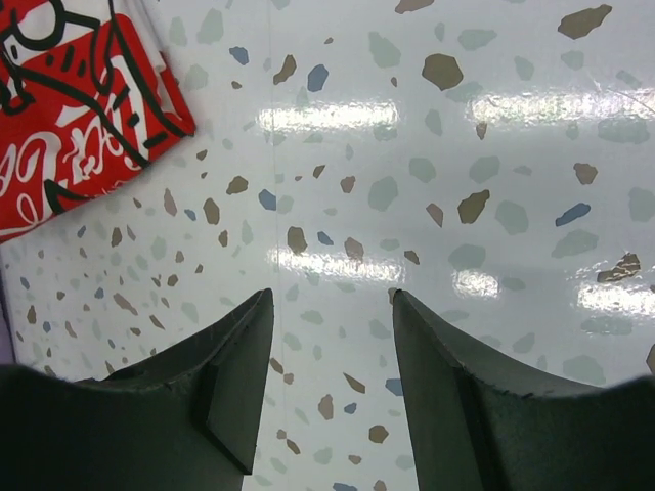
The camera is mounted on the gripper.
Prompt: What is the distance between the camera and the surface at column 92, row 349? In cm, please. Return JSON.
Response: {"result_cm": 39.1}

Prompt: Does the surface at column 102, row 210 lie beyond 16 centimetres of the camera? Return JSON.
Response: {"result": true}

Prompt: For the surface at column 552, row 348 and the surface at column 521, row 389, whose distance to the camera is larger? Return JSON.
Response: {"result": "surface at column 552, row 348"}

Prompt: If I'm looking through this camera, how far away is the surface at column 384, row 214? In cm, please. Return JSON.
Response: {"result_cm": 23.2}

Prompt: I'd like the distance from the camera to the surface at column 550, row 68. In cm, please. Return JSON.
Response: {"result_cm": 18.2}

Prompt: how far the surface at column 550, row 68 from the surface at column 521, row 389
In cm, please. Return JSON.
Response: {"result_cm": 17.3}

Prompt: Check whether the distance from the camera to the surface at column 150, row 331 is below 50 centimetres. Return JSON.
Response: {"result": true}

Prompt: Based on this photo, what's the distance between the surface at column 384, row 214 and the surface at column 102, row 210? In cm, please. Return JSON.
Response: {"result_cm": 24.8}

